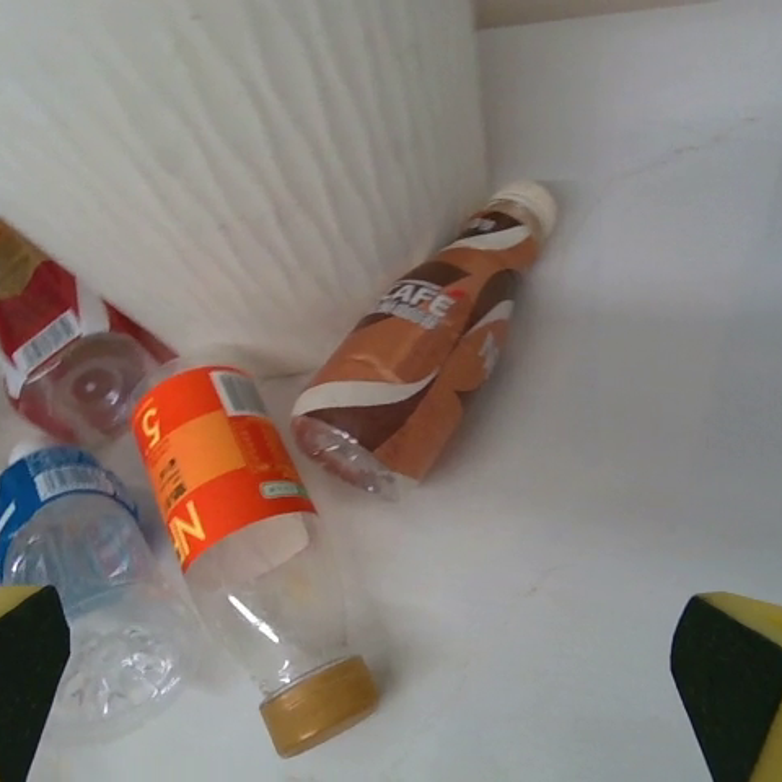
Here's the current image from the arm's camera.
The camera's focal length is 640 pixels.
Is the blue-labelled bottle @ (62,522) closer to the image's left edge than to its right edge?
Options: yes | no
yes

Shove the brown coffee bottle @ (421,349) toward the blue-labelled bottle @ (62,522): does it go left or right in this picture?
Options: right | left
left

Between the red-and-gold bottle @ (39,318) and the image centre, which has the larger pixel x-coordinate, the object or the centre?
Options: the object | the centre
the centre

Split the photo with one vertical cut so the red-and-gold bottle @ (39,318) and the orange-labelled bottle @ (225,465) land in different parts: is the red-and-gold bottle @ (39,318) in the left or right part?
Options: left | right
left

Is it wrong to say the orange-labelled bottle @ (225,465) isn't to the left of the brown coffee bottle @ (421,349)?
Options: no | yes
yes

